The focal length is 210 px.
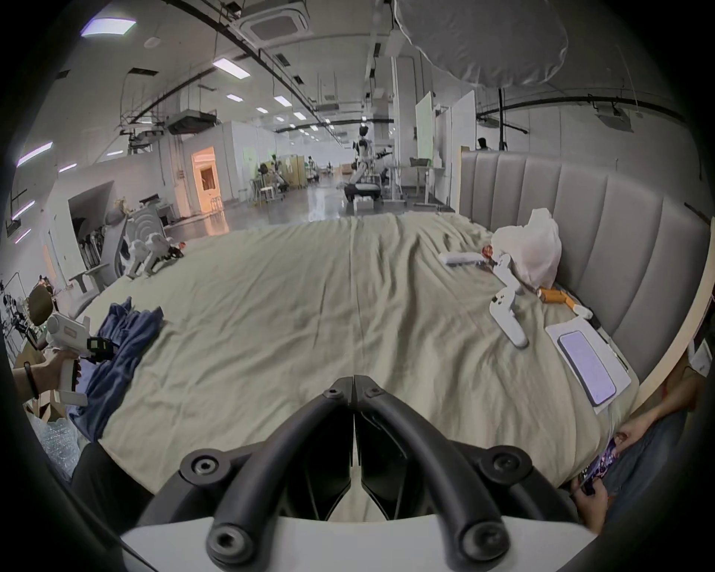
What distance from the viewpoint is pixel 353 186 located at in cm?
378.4

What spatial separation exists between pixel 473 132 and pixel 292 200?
4285 millimetres

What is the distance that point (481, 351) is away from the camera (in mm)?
298

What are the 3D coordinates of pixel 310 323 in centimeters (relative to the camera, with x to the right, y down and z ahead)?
(-8.9, 6.9, 38.5)

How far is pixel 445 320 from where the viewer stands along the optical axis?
1.211ft

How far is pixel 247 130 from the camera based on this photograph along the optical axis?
5216 millimetres

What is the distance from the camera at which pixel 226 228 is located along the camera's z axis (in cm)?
344.1

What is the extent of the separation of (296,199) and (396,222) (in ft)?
15.951

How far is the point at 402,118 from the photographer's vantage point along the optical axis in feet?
14.028

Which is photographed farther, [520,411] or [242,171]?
[242,171]

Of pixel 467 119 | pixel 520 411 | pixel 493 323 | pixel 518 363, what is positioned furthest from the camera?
pixel 467 119

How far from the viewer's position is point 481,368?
0.271 metres

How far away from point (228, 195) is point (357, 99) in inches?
210.87

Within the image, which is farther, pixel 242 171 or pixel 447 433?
pixel 242 171

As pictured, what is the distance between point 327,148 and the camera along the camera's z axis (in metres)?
6.172

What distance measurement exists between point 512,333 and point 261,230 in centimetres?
107.3

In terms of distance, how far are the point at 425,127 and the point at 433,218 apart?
11.661 feet

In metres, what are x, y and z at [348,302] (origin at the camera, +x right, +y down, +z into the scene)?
(-0.019, 0.032, 0.436)

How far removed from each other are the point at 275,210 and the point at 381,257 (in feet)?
13.707

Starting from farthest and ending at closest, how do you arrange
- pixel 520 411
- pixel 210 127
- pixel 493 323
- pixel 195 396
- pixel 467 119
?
pixel 210 127 → pixel 467 119 → pixel 493 323 → pixel 195 396 → pixel 520 411

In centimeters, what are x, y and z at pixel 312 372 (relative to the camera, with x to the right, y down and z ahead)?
(-6.8, 12.8, 29.3)

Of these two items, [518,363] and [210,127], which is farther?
[210,127]

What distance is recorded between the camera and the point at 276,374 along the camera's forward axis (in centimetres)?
28.8
